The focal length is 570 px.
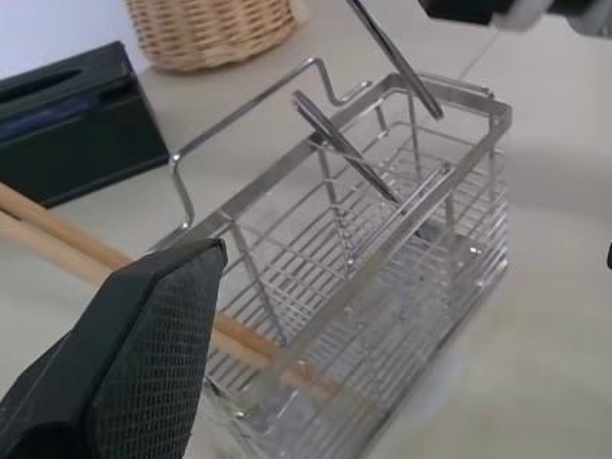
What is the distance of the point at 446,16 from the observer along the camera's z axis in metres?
0.22

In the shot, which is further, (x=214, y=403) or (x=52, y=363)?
(x=214, y=403)

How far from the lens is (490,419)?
0.30m

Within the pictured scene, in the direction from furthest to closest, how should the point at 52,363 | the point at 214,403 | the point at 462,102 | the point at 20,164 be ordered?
1. the point at 20,164
2. the point at 462,102
3. the point at 214,403
4. the point at 52,363

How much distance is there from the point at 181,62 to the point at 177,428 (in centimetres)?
61.6

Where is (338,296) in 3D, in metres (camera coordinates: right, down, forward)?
(0.013, 0.025, 0.215)

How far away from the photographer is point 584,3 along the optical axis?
216 millimetres

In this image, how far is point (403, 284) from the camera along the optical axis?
295mm

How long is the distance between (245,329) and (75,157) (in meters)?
0.33

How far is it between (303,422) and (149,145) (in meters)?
0.35

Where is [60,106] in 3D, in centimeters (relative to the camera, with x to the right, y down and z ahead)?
(-20.7, -10.5, 50.3)

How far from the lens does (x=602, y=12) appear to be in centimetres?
21.4

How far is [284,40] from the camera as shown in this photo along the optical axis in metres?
0.69

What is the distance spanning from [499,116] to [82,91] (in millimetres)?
370

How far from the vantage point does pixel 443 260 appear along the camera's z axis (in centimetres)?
31.4

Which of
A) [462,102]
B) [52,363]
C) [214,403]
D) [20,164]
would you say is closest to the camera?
[52,363]

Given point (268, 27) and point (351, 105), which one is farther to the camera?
point (268, 27)

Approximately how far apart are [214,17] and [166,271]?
589 mm

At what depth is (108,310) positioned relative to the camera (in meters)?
0.07

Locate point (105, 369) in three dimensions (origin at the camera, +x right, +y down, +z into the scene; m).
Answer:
(-0.021, 0.015, 0.064)

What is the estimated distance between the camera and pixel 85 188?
0.54 m

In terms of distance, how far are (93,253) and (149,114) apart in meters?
0.32
